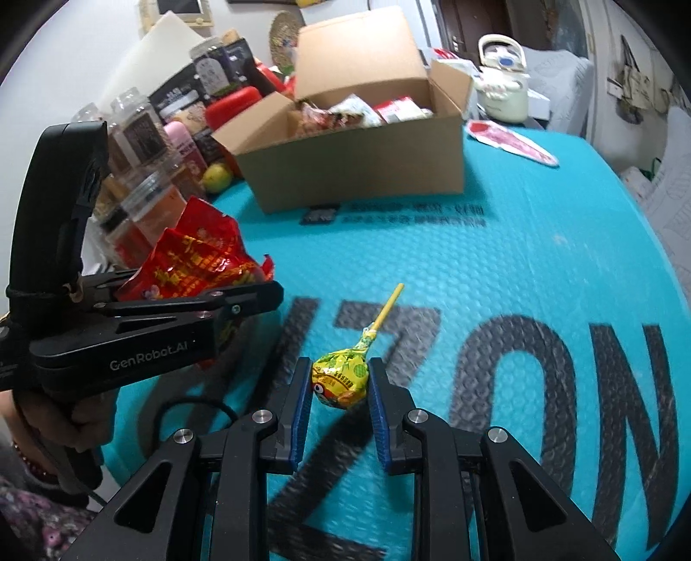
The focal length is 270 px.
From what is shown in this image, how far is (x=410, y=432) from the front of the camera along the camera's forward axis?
0.072m

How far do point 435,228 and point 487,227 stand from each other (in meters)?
0.048

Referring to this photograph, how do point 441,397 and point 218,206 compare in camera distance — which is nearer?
point 441,397

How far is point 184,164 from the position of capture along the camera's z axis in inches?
13.08

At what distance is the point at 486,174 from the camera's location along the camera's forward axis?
0.248 metres

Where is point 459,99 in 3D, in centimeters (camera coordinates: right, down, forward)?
(10.9, -17.8, 17.6)

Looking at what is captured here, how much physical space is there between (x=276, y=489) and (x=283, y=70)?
841 millimetres

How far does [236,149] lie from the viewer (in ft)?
0.806

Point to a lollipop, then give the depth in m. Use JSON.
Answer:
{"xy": [340, 380], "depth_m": 0.102}

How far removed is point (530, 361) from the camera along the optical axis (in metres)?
0.125

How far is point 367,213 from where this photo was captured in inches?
9.82

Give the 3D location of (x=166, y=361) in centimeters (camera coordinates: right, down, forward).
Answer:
(-6.2, 2.4, 7.9)

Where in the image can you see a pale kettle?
[503,77]

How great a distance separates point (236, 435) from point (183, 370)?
158 mm

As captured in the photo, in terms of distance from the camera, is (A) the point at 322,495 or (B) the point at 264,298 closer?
(A) the point at 322,495

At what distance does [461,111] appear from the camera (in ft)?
0.568

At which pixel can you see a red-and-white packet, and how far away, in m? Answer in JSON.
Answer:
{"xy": [513, 143], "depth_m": 0.265}

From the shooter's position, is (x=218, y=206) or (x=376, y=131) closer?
(x=376, y=131)

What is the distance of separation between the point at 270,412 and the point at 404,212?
21.3 cm

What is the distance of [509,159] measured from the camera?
0.256m
